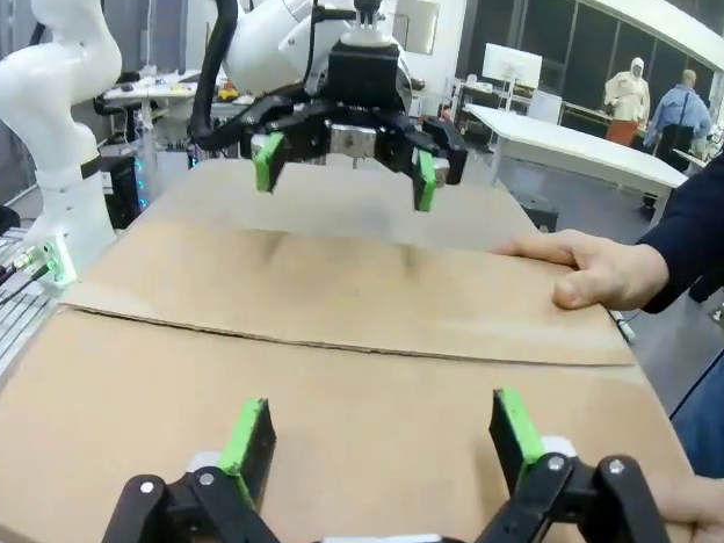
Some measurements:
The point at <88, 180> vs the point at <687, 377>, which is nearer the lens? the point at <88, 180>
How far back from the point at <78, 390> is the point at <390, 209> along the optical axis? 0.46m
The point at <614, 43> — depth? 4.43m
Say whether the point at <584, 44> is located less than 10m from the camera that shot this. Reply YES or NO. YES
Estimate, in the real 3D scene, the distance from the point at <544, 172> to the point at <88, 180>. 4.68m
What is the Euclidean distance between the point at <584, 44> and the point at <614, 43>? 0.51m
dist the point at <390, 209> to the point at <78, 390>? 0.52m
